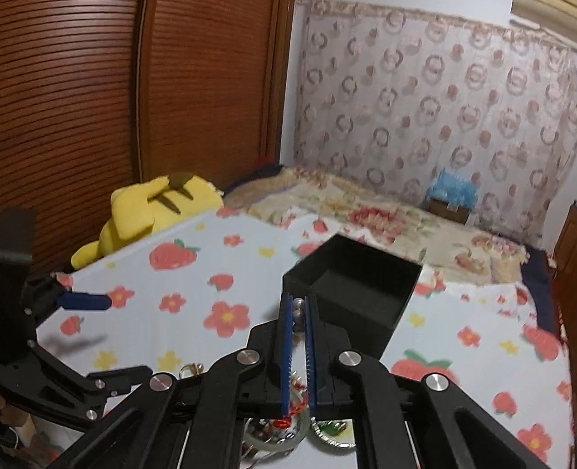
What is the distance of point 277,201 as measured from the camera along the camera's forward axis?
46.85 inches

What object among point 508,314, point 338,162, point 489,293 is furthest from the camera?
point 338,162

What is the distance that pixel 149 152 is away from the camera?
2.886 feet

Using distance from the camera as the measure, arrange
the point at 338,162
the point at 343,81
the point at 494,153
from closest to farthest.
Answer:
1. the point at 494,153
2. the point at 343,81
3. the point at 338,162

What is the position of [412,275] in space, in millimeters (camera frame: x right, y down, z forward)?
(157, 52, 328)

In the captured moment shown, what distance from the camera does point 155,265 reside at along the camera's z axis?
0.383m

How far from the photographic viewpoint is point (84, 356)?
225 mm

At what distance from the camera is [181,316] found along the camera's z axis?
11.94 inches

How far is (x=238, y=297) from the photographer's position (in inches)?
13.51

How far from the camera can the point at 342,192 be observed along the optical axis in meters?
1.437

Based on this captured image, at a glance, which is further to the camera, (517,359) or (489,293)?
(489,293)

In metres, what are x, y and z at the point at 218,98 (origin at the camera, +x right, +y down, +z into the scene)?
(-0.300, -0.573, 1.059)

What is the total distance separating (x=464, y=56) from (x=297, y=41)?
1.376m

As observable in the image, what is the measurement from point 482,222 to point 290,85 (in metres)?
1.945

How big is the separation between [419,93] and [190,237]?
1.954m

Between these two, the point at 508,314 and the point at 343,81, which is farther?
the point at 343,81

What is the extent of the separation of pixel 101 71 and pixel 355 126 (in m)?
1.854

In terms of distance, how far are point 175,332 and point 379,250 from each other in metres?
0.270

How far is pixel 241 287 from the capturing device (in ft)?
1.175

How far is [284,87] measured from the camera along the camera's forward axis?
2.190 meters

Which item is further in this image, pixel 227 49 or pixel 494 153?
pixel 494 153

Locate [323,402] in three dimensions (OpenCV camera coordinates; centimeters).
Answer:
(0.9, 4.6, 6.6)

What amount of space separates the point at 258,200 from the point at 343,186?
21.52 inches
